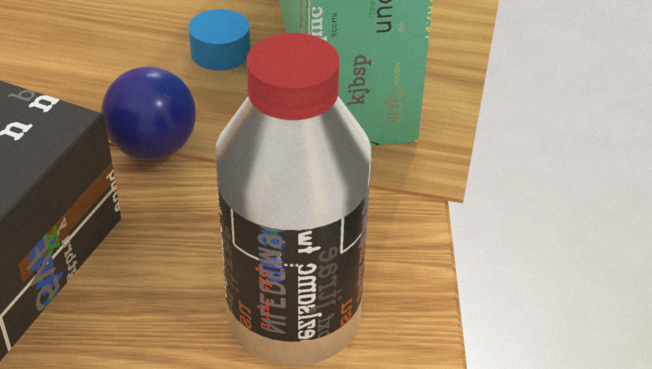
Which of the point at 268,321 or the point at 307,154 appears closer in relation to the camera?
the point at 307,154

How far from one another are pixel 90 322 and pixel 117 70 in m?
0.164

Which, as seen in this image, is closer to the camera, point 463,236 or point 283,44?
point 283,44

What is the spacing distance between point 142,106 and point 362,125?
0.102 meters

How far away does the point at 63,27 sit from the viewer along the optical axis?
1.842ft

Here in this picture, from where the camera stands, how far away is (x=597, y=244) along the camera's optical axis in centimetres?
149.9

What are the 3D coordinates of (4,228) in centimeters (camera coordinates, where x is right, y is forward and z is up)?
(-11.6, 37.7, -1.6)

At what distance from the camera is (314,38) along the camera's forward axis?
34.5 cm

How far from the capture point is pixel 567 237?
1.509m

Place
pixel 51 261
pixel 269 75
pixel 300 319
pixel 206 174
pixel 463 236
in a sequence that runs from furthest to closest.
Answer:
pixel 463 236, pixel 206 174, pixel 51 261, pixel 300 319, pixel 269 75

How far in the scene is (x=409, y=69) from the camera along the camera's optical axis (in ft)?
1.529

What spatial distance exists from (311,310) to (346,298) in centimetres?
1.6

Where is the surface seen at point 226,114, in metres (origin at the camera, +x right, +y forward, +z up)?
(-0.049, 0.510, 0.034)

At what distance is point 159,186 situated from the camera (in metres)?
0.475

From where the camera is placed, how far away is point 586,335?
54.20 inches

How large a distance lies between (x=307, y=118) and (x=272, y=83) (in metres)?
0.017

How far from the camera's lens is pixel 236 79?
1.741 feet
